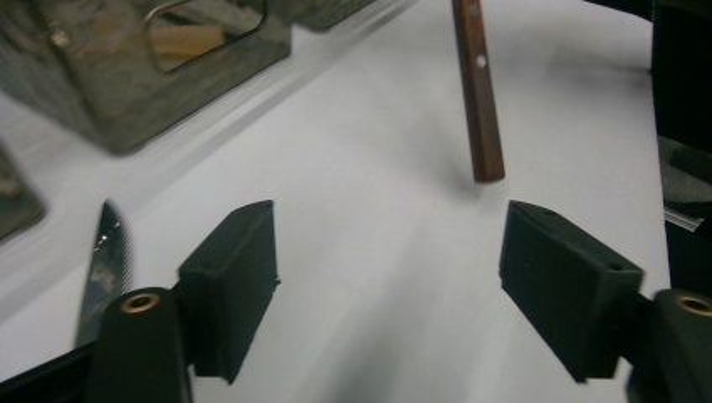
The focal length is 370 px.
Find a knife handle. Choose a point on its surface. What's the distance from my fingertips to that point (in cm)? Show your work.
Where the fingertips would meet: pixel (387, 226), depth ≈ 11.4 cm
Knife handle: pixel (482, 128), depth ≈ 17.8 cm
Ahead = object depth - fingertip depth = 17.8 - 11.4 = 6.4 cm
Right of the fingertips ≈ 5.2 cm
Down from the fingertips ≈ -4.3 cm
Straight-line distance = √(ahead² + right² + down²) = √(6.4² + 5.2² + (-4.3)²) = 9.3 cm
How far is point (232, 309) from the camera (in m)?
0.071
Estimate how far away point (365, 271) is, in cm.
16.2
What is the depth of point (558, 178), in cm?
21.9
